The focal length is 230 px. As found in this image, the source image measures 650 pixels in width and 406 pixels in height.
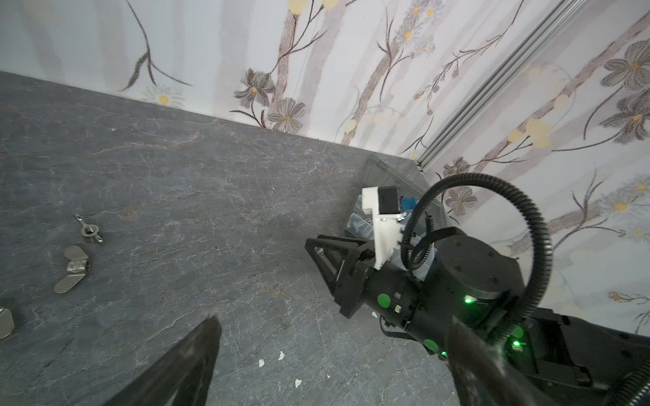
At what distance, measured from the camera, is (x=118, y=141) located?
16.14 inches

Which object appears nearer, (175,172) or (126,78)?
(175,172)

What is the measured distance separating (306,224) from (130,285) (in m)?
0.29

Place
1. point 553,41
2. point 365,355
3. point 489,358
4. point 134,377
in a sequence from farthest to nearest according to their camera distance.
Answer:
point 553,41 → point 365,355 → point 134,377 → point 489,358

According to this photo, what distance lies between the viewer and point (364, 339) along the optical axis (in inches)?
15.97

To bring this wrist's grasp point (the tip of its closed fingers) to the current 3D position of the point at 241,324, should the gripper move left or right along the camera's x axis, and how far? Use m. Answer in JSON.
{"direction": "left", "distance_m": 0.134}

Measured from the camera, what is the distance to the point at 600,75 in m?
0.55

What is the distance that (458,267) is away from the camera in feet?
0.62

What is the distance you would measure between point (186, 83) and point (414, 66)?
1.936ft

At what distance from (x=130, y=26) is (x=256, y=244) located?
44.0 cm

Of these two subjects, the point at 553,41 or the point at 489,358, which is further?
the point at 553,41

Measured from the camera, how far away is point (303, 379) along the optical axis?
33.2 centimetres

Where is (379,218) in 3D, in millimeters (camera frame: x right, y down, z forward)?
(55, 20, 264)

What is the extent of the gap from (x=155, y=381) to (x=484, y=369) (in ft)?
0.32

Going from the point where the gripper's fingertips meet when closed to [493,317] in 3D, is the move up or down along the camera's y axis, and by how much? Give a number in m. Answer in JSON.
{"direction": "down", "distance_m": 0.040}

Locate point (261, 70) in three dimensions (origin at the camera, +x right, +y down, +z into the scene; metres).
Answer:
(-0.168, -0.288, 0.536)

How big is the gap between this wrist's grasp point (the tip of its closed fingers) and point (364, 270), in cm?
16.9

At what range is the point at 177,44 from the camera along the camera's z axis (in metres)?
0.45

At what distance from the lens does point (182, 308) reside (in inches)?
12.44

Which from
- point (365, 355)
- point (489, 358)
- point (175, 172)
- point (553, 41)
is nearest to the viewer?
point (489, 358)

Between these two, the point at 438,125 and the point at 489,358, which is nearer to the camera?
the point at 489,358

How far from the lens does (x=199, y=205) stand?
1.344 feet

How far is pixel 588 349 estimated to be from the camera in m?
0.19

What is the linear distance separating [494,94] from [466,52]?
18.2cm

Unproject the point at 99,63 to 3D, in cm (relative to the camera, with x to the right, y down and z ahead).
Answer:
(-45.4, -25.0, 44.0)

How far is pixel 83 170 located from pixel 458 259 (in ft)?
1.76

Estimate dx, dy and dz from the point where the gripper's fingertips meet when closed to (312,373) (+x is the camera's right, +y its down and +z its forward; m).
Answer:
(-0.030, 0.192, 0.247)
